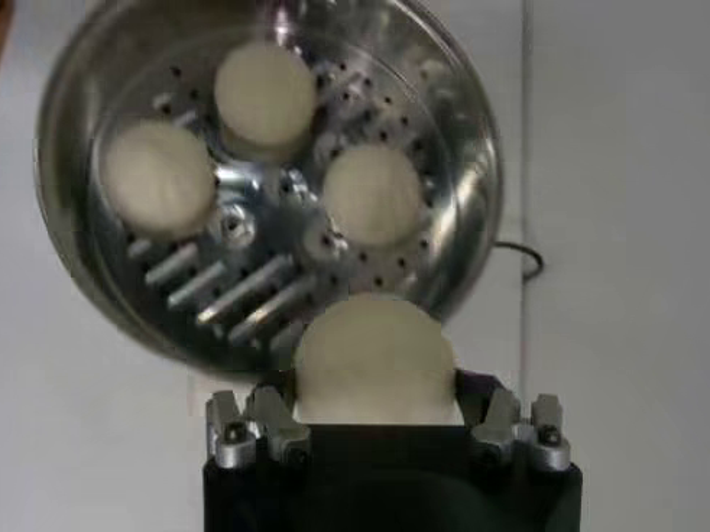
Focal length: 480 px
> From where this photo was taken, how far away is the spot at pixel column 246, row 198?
It's about 37.1 centimetres away.
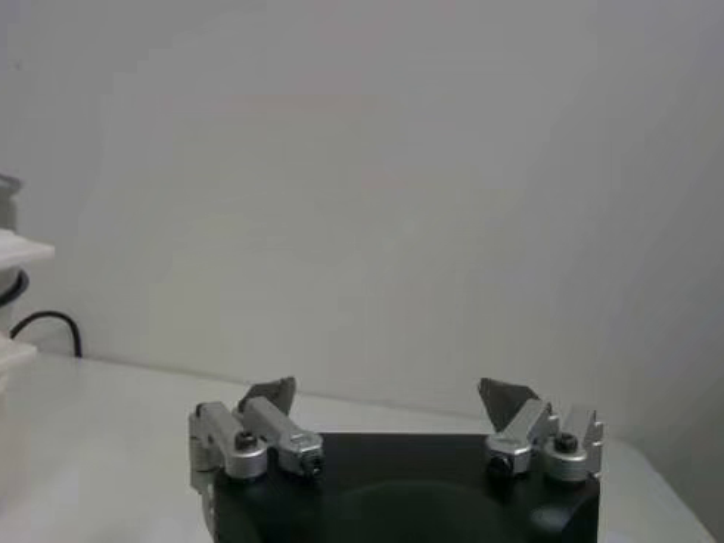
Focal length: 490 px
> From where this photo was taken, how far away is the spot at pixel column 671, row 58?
It's about 45.3 centimetres away.
